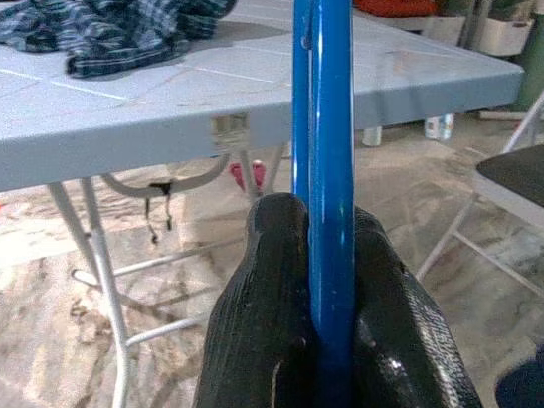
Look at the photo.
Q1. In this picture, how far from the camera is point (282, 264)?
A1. Approximately 6.8 centimetres.

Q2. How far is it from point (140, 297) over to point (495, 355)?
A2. Somewhere around 91.0 centimetres.

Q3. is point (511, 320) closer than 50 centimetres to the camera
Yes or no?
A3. no

